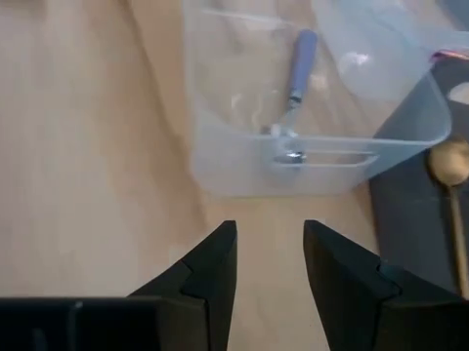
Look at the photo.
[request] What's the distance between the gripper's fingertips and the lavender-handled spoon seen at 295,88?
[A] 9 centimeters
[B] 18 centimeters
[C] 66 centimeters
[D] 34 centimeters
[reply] B
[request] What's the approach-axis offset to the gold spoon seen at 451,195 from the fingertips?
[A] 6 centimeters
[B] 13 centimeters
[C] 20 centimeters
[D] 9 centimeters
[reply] B
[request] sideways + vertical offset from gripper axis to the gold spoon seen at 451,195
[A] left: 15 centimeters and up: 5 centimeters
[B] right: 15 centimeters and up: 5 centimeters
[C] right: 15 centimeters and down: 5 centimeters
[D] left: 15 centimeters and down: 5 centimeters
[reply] C
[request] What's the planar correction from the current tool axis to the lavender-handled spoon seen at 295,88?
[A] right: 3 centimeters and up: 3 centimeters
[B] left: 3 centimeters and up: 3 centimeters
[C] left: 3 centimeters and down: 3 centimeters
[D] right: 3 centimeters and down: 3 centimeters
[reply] A
